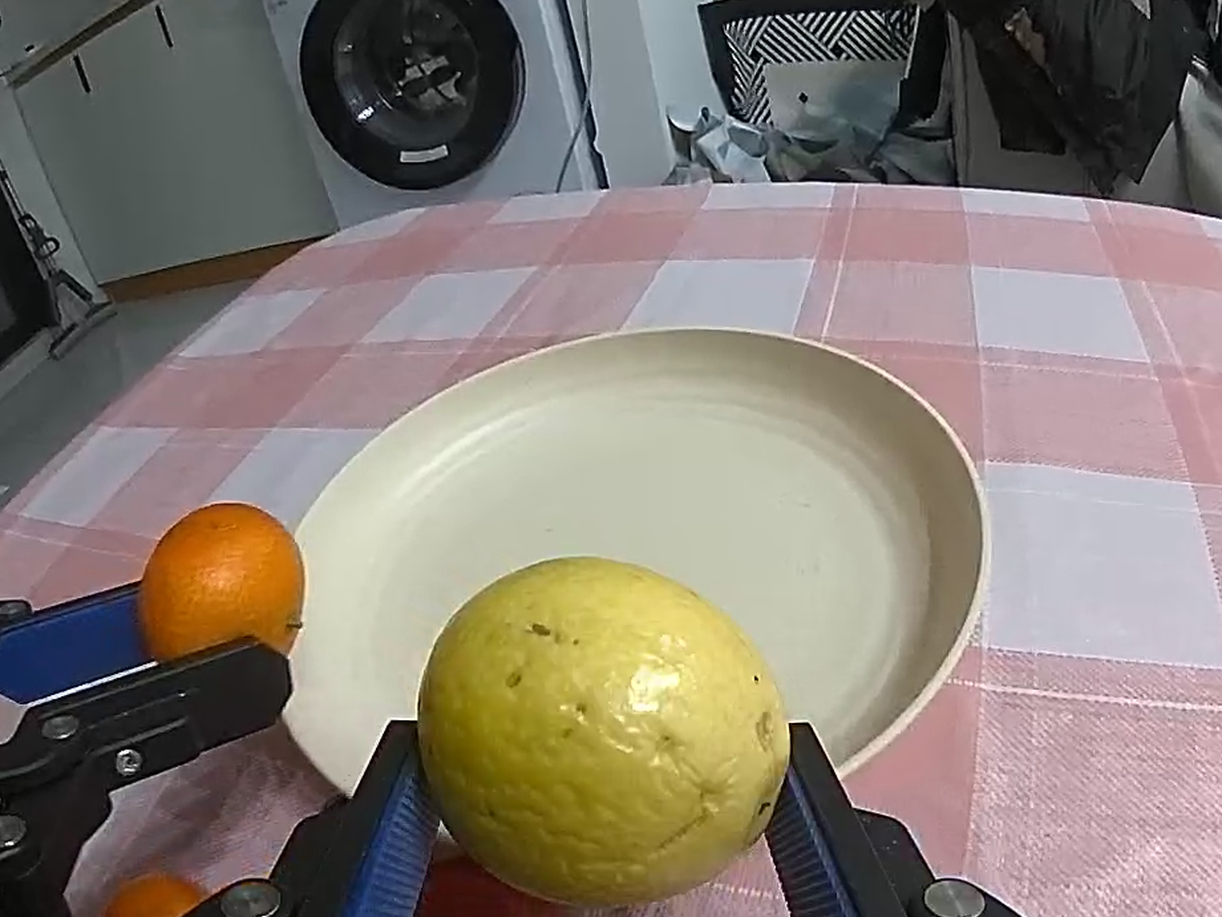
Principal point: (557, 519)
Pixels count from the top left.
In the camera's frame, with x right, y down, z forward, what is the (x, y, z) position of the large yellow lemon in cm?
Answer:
(0.1, 2.1, 9.3)
